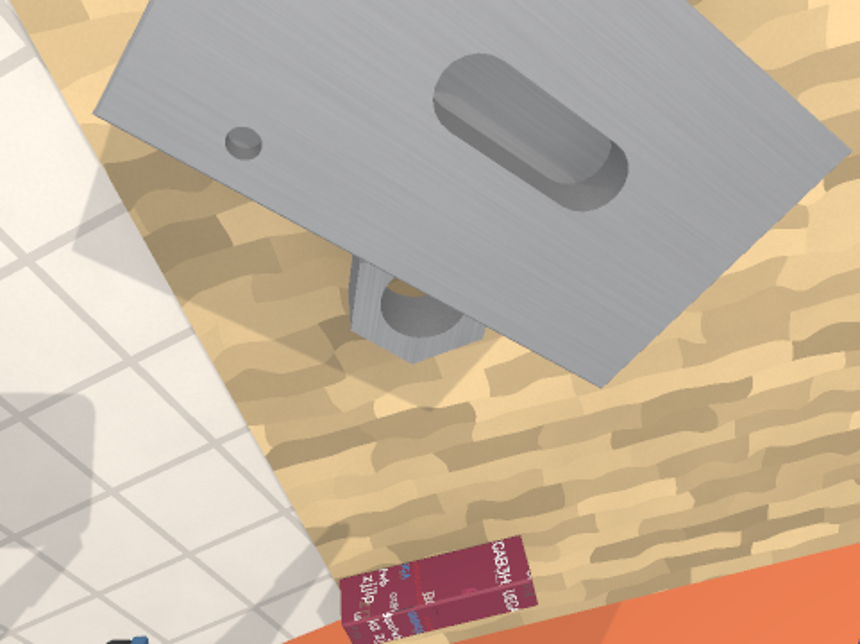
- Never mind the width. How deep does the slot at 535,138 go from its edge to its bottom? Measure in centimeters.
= 1.0
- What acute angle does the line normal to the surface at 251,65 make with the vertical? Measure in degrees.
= 0
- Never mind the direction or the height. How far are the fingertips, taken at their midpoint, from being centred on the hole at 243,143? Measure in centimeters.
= 4.0
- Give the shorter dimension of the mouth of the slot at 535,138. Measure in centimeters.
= 1.3
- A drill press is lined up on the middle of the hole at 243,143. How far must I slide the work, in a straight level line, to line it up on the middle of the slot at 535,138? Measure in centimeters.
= 4.3
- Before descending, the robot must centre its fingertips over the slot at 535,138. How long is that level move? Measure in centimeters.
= 3.1
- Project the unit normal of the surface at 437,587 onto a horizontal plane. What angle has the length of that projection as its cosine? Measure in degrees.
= 0
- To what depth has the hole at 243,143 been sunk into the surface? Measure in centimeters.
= 0.4
